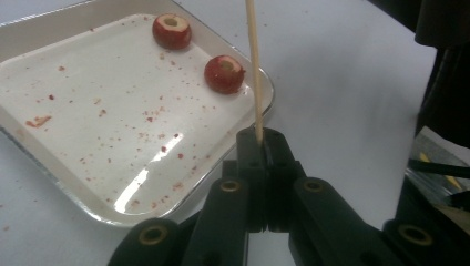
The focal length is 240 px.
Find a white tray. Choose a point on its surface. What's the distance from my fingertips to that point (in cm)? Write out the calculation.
Where the fingertips would meet: pixel (255, 149), depth ≈ 11.4 cm
White tray: pixel (67, 183), depth ≈ 11.9 cm
Ahead = object depth - fingertip depth = 11.9 - 11.4 = 0.5 cm
Right of the fingertips ≈ -9.4 cm
Down from the fingertips ≈ 1.8 cm
Distance = √(ahead² + right² + down²) = √(0.5² + (-9.4)² + 1.8²) = 9.6 cm
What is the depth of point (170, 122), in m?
0.160
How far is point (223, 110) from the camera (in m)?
0.180
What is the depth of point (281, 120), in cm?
19.7
